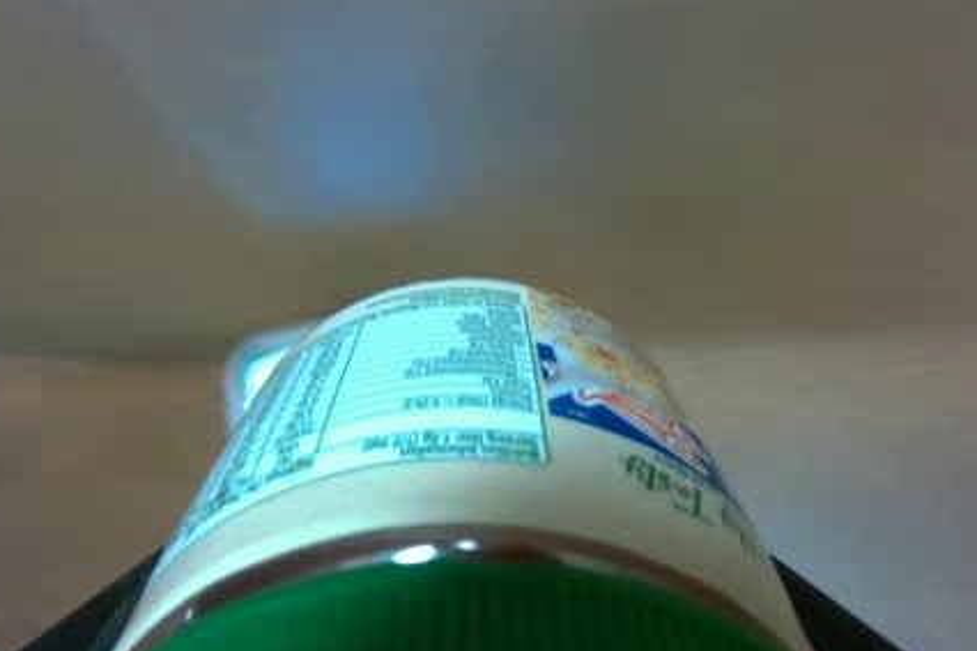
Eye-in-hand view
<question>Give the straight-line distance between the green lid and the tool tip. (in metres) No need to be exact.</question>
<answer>About 0.04 m</answer>
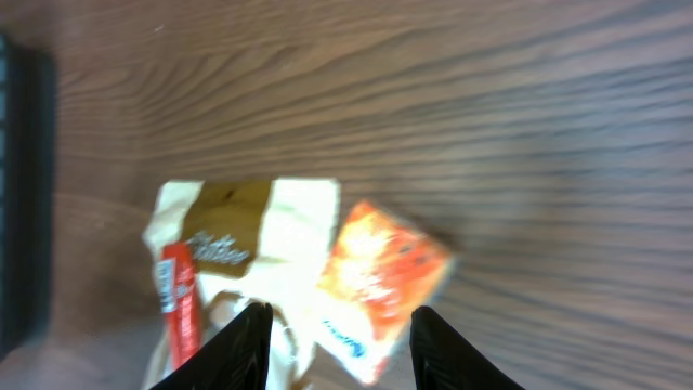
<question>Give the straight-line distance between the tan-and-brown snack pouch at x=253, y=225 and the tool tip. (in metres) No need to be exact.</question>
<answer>About 0.13 m</answer>
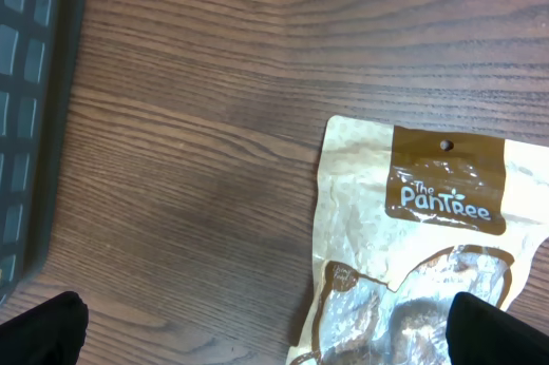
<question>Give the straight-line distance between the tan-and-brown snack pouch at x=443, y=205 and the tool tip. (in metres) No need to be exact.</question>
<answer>About 0.16 m</answer>
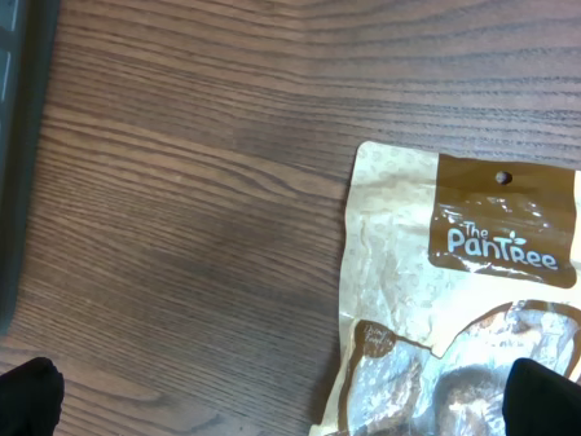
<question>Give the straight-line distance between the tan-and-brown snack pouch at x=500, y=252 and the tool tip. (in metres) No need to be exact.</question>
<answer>About 0.16 m</answer>
